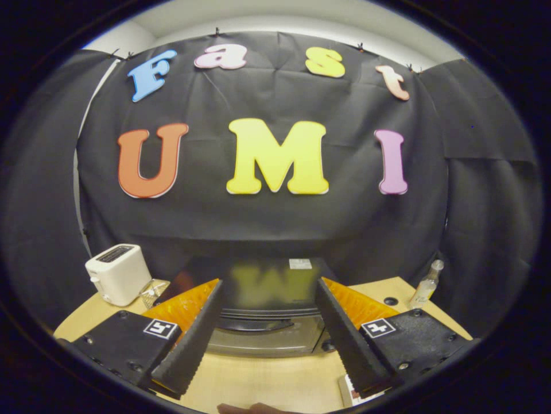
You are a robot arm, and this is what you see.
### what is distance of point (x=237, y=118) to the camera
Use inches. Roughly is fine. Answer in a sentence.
Point (x=237, y=118) lies at roughly 23 in from the camera.

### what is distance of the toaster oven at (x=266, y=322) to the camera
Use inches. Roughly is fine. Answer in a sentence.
The toaster oven at (x=266, y=322) lies at roughly 8 in from the camera.

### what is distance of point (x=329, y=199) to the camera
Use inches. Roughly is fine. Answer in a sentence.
Point (x=329, y=199) lies at roughly 25 in from the camera.

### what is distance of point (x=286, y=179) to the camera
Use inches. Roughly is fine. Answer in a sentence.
Point (x=286, y=179) lies at roughly 24 in from the camera.

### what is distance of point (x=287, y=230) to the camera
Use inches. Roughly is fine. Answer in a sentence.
Point (x=287, y=230) lies at roughly 24 in from the camera.

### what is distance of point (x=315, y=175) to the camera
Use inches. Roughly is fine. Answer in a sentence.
Point (x=315, y=175) lies at roughly 24 in from the camera.

